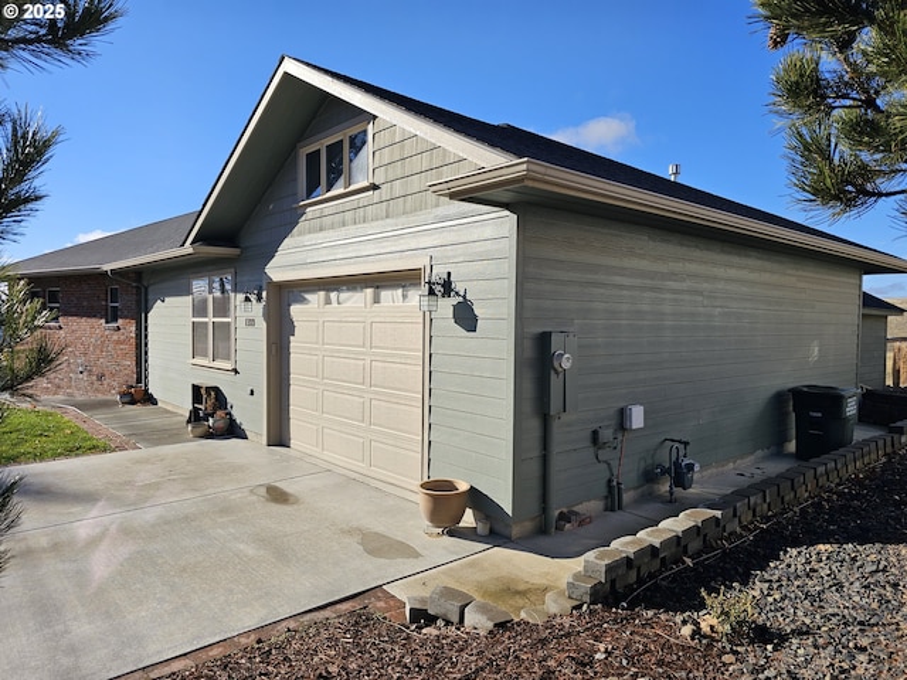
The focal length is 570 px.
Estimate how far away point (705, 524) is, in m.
4.727
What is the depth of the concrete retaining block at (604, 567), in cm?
382.6
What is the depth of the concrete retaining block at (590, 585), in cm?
367.6
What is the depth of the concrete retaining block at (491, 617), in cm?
354.2
